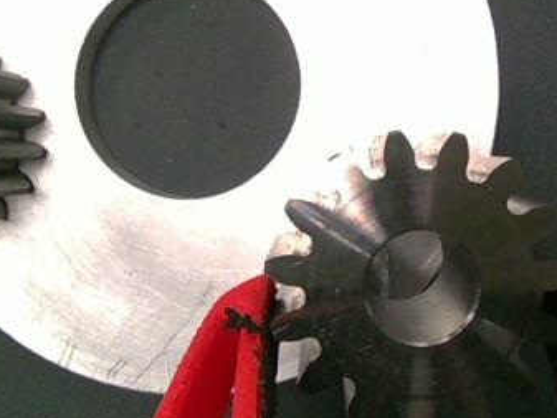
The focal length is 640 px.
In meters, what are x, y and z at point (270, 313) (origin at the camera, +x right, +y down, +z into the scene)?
(-0.001, 0.014, 0.091)

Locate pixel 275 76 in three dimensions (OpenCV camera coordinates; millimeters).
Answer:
(-1, -32, 150)

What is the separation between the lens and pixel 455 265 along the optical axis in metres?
0.086

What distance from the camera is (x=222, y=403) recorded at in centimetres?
8.7

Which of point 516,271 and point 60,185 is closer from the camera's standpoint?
point 516,271

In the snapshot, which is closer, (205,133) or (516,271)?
(516,271)

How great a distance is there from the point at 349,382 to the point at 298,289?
0.047 feet

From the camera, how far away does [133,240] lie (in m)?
0.151

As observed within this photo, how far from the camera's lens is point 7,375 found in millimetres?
166

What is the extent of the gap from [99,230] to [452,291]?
0.092 meters

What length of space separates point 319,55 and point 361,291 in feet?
0.236

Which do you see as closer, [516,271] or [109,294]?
[516,271]

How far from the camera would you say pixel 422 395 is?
86mm

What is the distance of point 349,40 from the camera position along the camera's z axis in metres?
0.139

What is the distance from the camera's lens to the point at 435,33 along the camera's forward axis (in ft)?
0.448

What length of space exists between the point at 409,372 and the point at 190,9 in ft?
0.339

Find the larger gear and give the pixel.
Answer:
(420, 276)

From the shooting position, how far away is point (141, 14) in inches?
6.03
